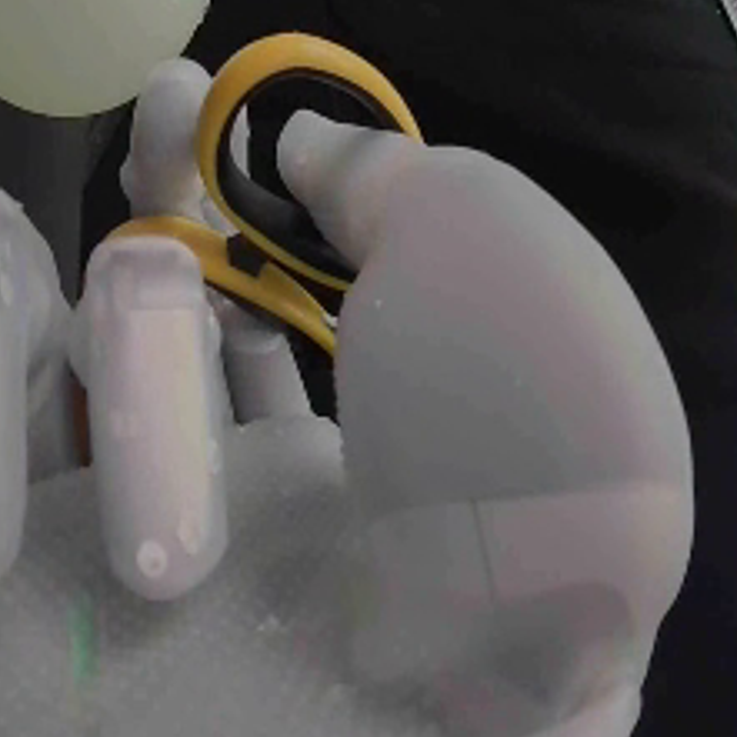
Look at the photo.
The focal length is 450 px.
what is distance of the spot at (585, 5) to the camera It's 0.887 metres away.
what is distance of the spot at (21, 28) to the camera It's 0.126 metres away.
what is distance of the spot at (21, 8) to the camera It's 0.119 metres away.
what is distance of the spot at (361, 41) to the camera It's 0.735 metres away.
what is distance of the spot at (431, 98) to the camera It's 0.766 metres away.
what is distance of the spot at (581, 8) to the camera It's 0.883 metres away.
